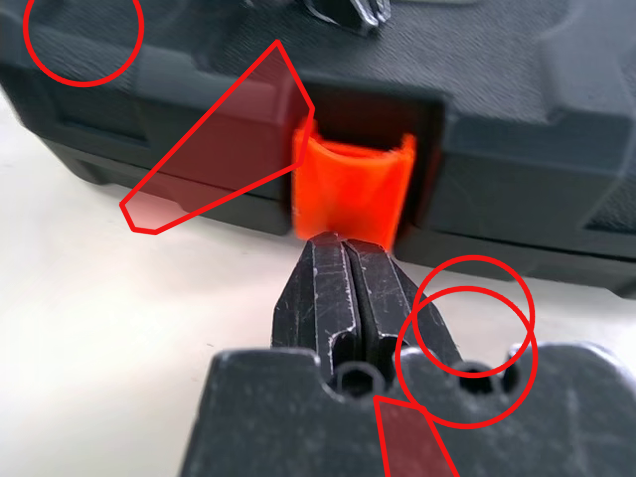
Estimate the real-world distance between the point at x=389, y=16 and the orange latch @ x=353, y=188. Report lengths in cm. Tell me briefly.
Best guess: 4.8 centimeters.
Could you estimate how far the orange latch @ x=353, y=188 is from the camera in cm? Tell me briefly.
I'd estimate 9.5 centimeters.
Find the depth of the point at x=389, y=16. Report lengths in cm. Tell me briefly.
Roughly 10.3 centimeters from the viewpoint.
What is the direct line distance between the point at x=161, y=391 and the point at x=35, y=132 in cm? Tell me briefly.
Just about 9.3 centimeters.
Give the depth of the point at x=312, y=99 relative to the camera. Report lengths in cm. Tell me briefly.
9.4 centimeters or so.
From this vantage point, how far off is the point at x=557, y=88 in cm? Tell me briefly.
That's 8.7 centimeters.
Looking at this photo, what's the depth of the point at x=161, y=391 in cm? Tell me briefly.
11.4 centimeters or so.
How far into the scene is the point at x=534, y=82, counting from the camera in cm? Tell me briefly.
It's 8.8 centimeters away.
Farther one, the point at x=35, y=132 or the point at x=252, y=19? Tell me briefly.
It would be the point at x=35, y=132.
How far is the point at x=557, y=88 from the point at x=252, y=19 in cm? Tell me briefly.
~7.8 centimeters
